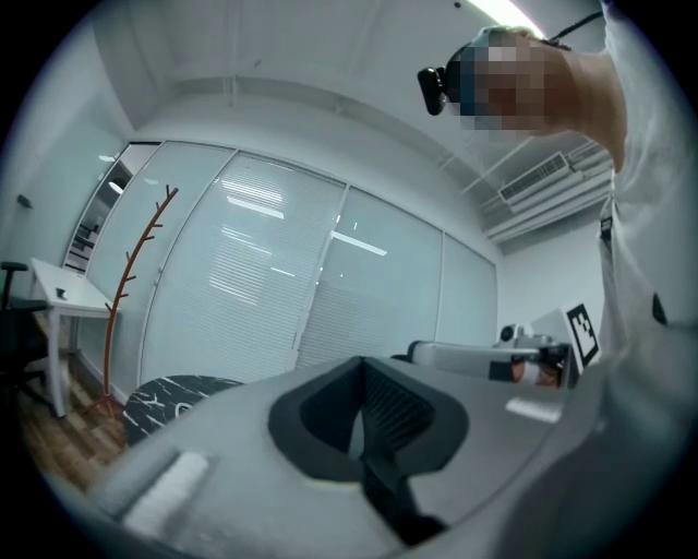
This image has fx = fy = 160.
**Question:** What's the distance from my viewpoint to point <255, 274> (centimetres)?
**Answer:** About 106.2 cm.

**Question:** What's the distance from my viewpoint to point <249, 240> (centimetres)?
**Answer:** About 109.1 cm.

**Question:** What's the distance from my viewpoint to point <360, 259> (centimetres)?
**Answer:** About 134.0 cm.

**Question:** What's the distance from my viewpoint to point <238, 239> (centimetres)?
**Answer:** About 106.4 cm.

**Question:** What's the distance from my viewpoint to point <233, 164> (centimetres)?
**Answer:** About 115.6 cm.

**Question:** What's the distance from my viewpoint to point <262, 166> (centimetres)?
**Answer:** About 124.1 cm.

